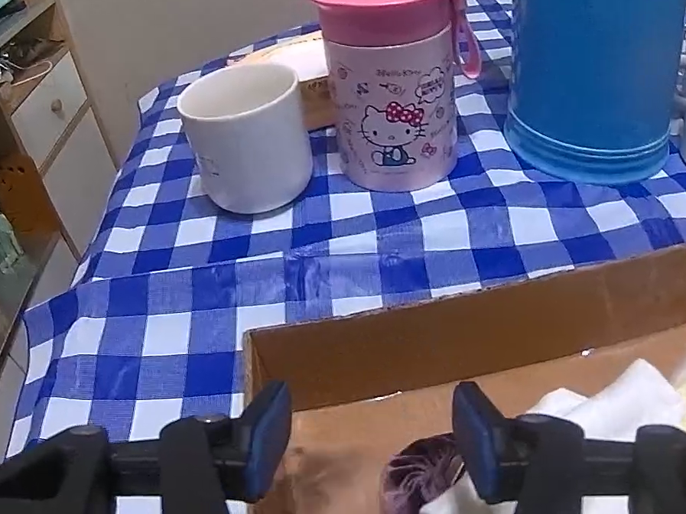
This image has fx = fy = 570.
Seen from the camera, which direction should I sweep my arm to get from the pink cup over to the white mug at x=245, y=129: left or right?
=> Left.
Suppose someone at the camera is told the pink cup is rightward of the white mug. Were they told the truth?
=> Yes.
A scan reads the image's pixels row by row starting from the bottom. Which does it reach first, the white mug or the pink cup?
=> The white mug.
If you convert top-origin pixel y to y-up coordinates using y' = height - y, which has the larger y', the pink cup or the white mug?
=> The pink cup.
